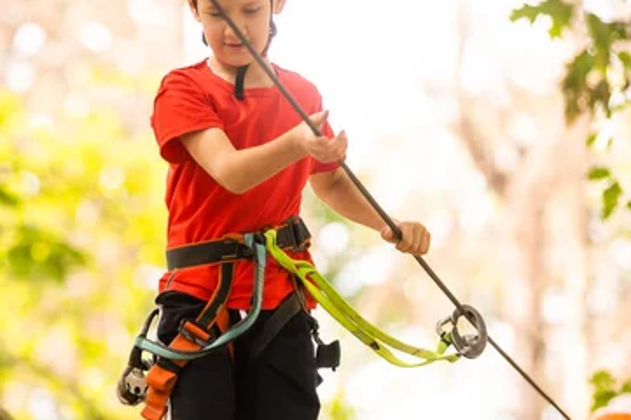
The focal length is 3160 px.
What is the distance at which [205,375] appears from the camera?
6.49m

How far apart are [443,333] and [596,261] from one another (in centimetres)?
3198

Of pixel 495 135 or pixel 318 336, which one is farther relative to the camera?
pixel 495 135

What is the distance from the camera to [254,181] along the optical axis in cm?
626

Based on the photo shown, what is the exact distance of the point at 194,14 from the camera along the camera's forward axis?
682 centimetres

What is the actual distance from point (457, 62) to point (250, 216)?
29.0 meters

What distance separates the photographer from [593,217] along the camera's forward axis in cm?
4047

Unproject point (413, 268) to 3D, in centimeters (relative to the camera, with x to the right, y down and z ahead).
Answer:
(139, 83, 4486)

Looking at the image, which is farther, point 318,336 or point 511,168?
point 511,168

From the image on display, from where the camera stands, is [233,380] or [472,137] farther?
[472,137]

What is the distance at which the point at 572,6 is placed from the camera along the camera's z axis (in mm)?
11869

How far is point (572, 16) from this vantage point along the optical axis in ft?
39.2

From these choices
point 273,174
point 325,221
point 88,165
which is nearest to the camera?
point 273,174

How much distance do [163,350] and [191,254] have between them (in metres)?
0.28

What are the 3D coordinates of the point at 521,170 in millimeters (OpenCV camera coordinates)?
(2361, -450, 36181)

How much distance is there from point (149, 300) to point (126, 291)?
2.24 feet

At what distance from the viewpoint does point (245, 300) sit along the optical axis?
6624 millimetres

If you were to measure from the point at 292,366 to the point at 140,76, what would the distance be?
2081 centimetres

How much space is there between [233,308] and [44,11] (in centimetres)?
3941

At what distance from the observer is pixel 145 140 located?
25.0 m

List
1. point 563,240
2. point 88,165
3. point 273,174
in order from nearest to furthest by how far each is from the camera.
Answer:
1. point 273,174
2. point 88,165
3. point 563,240

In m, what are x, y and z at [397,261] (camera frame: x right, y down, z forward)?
(1.19, 0.75, 45.76)

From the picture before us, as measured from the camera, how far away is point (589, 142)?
1147 centimetres
